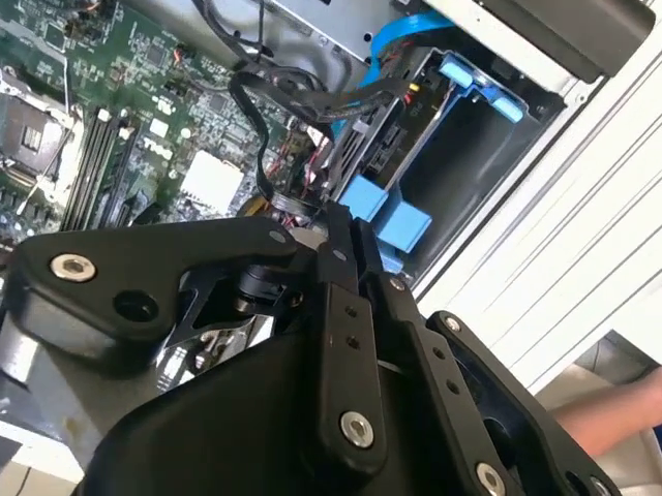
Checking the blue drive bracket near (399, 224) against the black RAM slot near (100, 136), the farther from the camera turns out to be the black RAM slot.
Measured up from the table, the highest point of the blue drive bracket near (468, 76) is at 16 centimeters.
